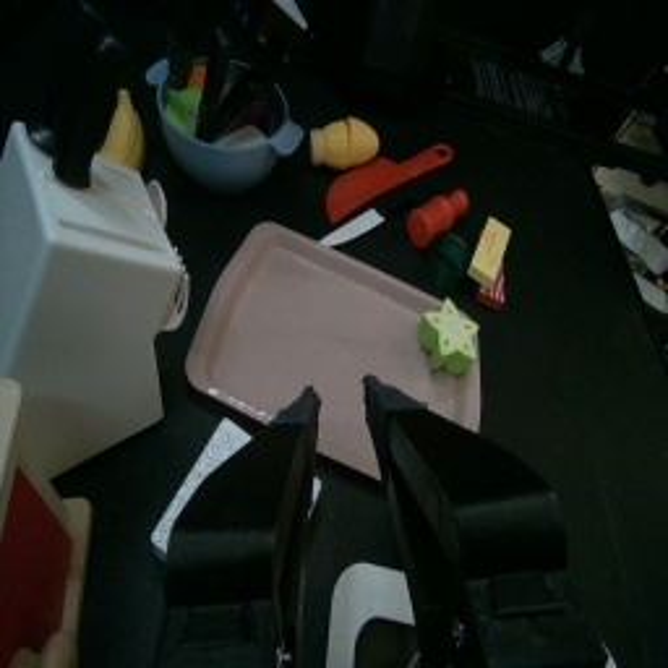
<question>Range to the pink tray seen at (303, 327)? Use centimeters.</question>
<answer>36.7 cm.</answer>
<question>Range to the blue bowl seen at (225, 163)? Use centimeters.</question>
<answer>38.5 cm.</answer>
<question>Range to the white knife block seen at (79, 262)? Use centimeters.</question>
<answer>19.6 cm.</answer>
<question>Range to the red knife seen at (387, 178)? Use centimeters.</question>
<answer>48.9 cm.</answer>
<question>Range to point (447, 176)? Use centimeters.</question>
<answer>53.3 cm.</answer>
<question>Range to the green starfruit seen at (450, 337)? Use centimeters.</question>
<answer>36.4 cm.</answer>
